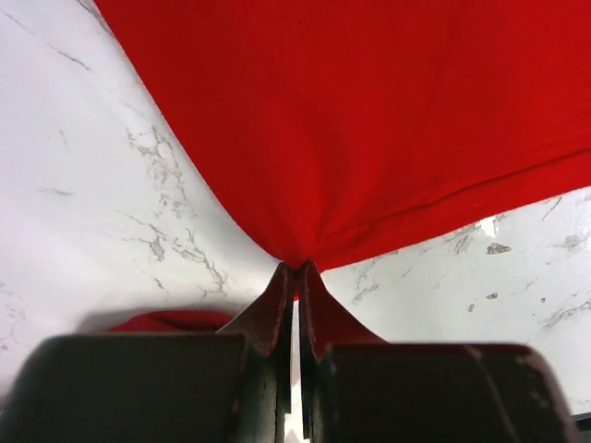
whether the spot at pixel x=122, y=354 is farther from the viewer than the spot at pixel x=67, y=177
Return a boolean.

false

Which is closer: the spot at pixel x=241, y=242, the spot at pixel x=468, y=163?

In the comparison between the spot at pixel x=241, y=242 and the spot at pixel x=468, y=163, the closer to the camera is the spot at pixel x=468, y=163.

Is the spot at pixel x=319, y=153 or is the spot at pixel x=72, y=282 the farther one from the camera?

Given the spot at pixel x=319, y=153 and the spot at pixel x=72, y=282, the farther one from the lens is the spot at pixel x=72, y=282.

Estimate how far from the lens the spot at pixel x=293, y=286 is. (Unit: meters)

Seen from the camera, the spot at pixel x=293, y=286 lies at a depth of 0.116m.

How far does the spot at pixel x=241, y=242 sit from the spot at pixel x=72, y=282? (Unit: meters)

A string stretched from the spot at pixel x=72, y=282 to the spot at pixel x=241, y=242 would measure 0.080m.

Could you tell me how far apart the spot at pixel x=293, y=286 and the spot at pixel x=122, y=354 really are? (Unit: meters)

Taking depth into account, the spot at pixel x=293, y=286 and the spot at pixel x=122, y=354 are 0.085m apart.

